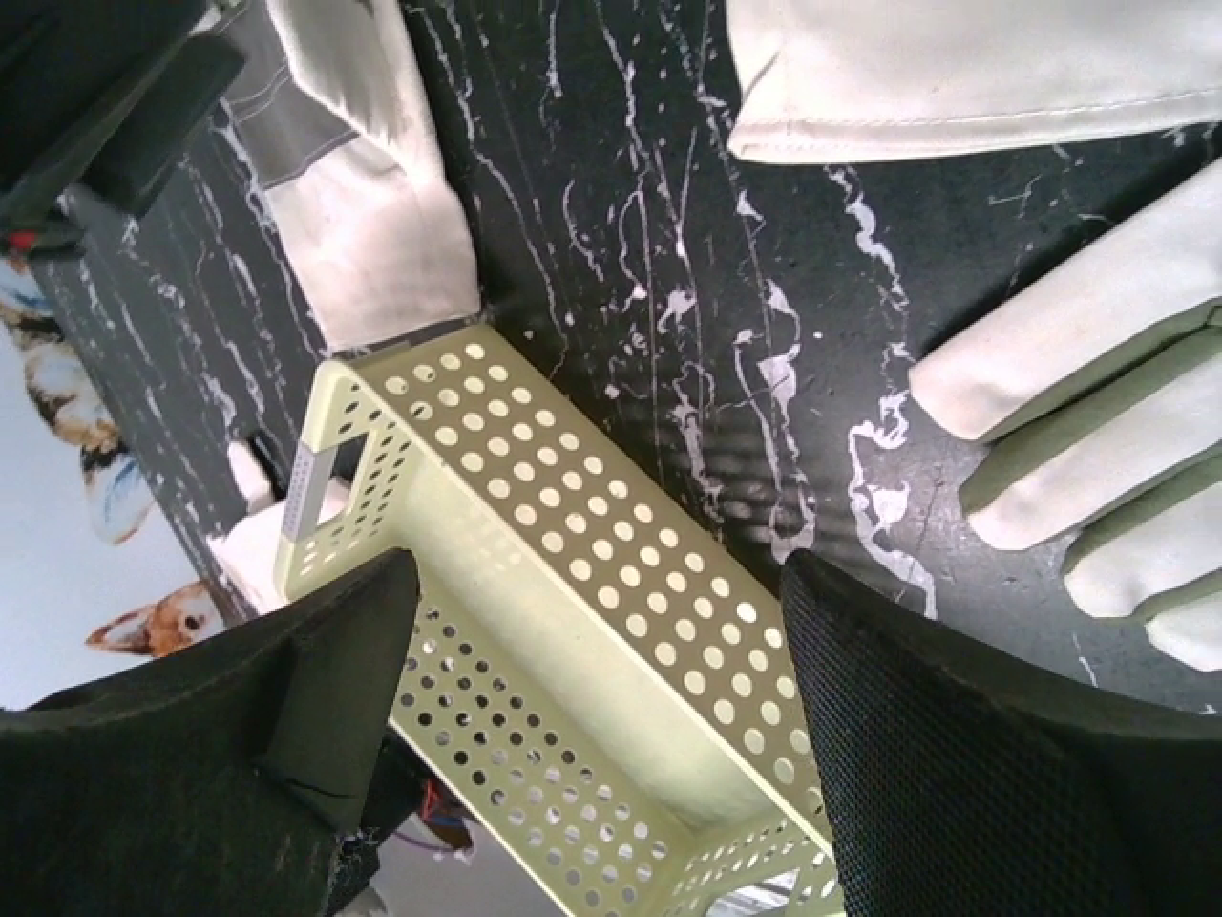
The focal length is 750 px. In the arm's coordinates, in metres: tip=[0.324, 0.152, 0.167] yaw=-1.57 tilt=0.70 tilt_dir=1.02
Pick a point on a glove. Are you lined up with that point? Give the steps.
Glove: at (1093, 373)
Going straight down, the gripper lands at: (864, 348)
Offset right in the picture ≈ 0.068 m
Offset up in the picture ≈ 0.010 m, after correcting for the viewing angle (in raw pixels, the point is below the landing spot)
Picture right, in the arm's axes = (cos(yaw), sin(yaw)) = (cos(-1.57), sin(-1.57)) = (0.001, -1.000)
Picture up, in the arm's axes = (-sin(yaw), cos(yaw)) = (1.000, 0.001)
Move = offset right × picture right + offset up × picture up = 0.068 × (0.001, -1.000) + 0.010 × (1.000, 0.001) = (0.010, -0.068) m
Target = tip + move = (0.324, 0.152) + (0.010, -0.068) = (0.334, 0.084) m
Length of the move = √(0.010² + (-0.068)²) = 0.069 m
Lined up (within 0.02 m)? 0.069 ≥ 0.02, so no
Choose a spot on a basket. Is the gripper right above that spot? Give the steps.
Basket: at (600, 688)
Going straight down, the gripper lands at: (864, 348)
Offset right in the picture ≈ -0.114 m
Offset up in the picture ≈ -0.232 m
Picture right, in the arm's axes = (cos(yaw), sin(yaw)) = (cos(-1.57), sin(-1.57)) = (0.001, -1.000)
Picture up, in the arm's axes = (-sin(yaw), cos(yaw)) = (1.000, 0.001)
Move = offset right × picture right + offset up × picture up = -0.114 × (0.001, -1.000) + (-0.232) × (1.000, 0.001) = (-0.232, 0.114) m
Target = tip + move = (0.324, 0.152) + (-0.232, 0.114) = (0.092, 0.266) m
Length of the move = √((-0.232)² + 0.114²) = 0.258 m
Lined up (within 0.02 m)? 0.258 ≥ 0.02, so no
